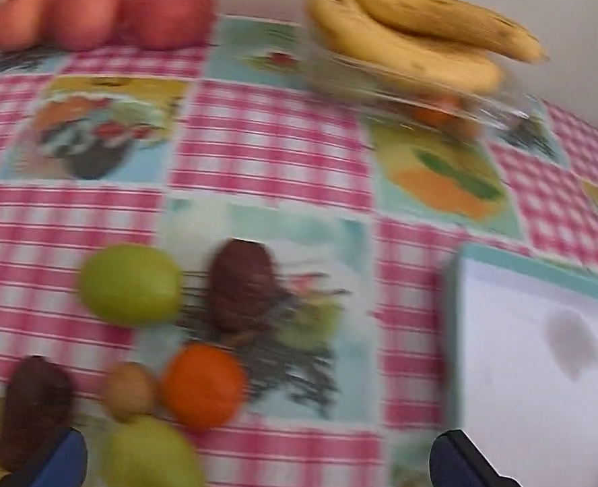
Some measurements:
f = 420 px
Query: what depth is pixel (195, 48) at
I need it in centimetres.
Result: Approx. 33.2 cm
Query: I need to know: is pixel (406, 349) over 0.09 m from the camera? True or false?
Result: True
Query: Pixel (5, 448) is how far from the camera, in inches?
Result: Approx. 4.9 in
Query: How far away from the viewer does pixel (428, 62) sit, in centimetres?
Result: Approx. 26.2 cm
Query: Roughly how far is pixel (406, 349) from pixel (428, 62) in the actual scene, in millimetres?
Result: Approx. 194 mm
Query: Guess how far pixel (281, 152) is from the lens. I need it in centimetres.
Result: Approx. 26.0 cm
